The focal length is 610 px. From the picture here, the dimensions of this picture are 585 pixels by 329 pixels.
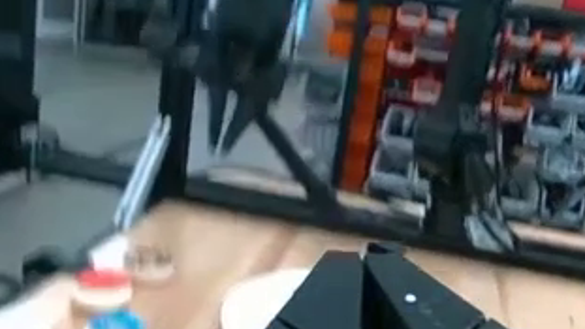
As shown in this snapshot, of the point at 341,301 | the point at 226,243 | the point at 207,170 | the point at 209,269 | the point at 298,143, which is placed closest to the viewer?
the point at 341,301

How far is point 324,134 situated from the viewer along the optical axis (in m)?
2.658

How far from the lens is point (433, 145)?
2.338ft

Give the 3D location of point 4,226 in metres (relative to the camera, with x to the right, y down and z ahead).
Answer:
(-1.218, 0.263, 2.581)

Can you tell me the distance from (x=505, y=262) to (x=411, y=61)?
1790 millimetres

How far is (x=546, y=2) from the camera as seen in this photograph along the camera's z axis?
6.799 ft

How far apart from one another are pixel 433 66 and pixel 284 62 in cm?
193.7

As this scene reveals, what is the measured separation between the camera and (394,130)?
7.937ft

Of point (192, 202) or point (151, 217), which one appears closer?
point (151, 217)

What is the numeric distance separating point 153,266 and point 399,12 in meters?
2.053

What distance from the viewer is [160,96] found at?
0.761 m

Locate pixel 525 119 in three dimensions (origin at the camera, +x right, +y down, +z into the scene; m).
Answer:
(0.822, -0.159, 2.138)

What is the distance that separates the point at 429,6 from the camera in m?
2.366

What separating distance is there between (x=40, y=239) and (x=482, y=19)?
7.387 ft

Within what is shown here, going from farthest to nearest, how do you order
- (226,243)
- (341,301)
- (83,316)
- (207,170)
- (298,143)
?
(207,170), (298,143), (226,243), (83,316), (341,301)

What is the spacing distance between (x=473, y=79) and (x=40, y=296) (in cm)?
50.1

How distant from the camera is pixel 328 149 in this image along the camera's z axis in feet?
8.688

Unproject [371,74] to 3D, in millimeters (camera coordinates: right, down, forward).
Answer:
(323, -370, 2497)

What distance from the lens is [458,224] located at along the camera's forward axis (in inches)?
28.80

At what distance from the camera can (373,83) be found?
98.05 inches

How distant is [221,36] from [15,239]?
89.19 inches

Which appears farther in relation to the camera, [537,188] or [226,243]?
[537,188]

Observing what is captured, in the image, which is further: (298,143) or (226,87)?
(298,143)
